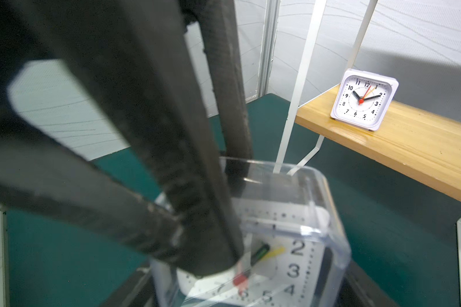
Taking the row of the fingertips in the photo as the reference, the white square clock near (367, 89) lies above it.
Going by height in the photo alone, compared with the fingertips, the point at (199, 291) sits lower.
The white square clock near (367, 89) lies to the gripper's right.
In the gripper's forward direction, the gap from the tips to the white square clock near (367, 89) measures 17.8cm.
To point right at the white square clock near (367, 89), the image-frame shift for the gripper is up.
